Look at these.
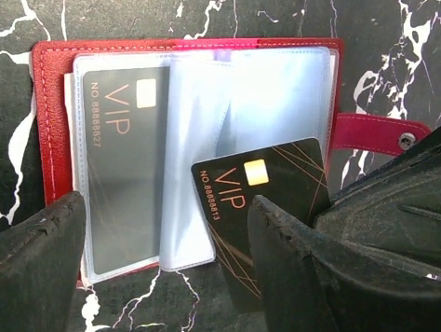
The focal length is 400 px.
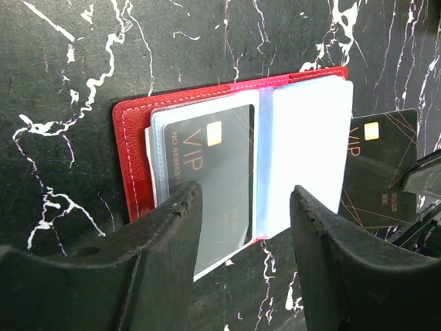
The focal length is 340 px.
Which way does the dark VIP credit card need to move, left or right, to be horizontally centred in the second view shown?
left

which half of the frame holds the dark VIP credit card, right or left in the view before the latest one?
left

